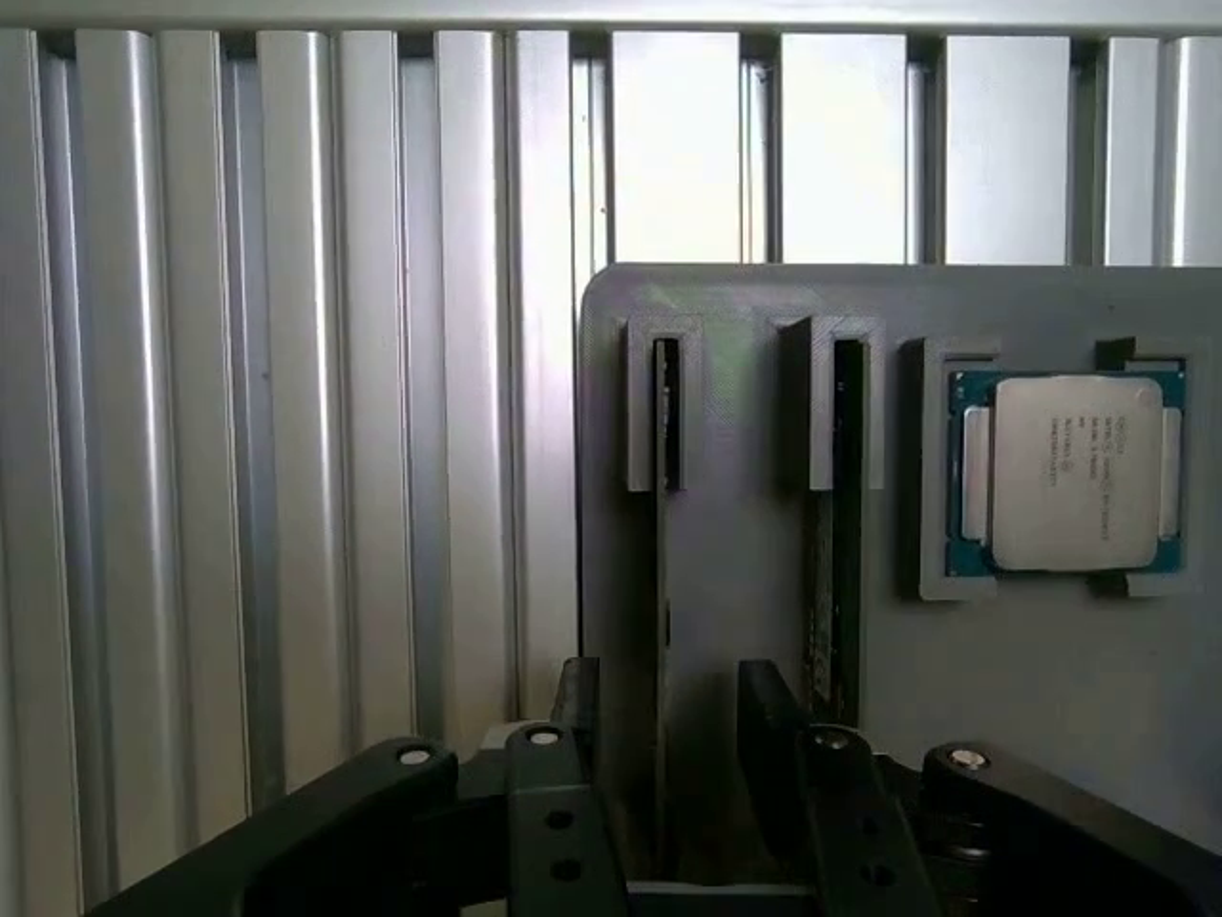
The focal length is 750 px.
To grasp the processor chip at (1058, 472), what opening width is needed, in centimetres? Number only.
5.1
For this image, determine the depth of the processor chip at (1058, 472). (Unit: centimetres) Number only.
16.0
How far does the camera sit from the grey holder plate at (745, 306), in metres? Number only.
0.170
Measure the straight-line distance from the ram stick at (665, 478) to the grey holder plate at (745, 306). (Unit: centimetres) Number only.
4.7
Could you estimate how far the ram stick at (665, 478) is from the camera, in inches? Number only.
6.0
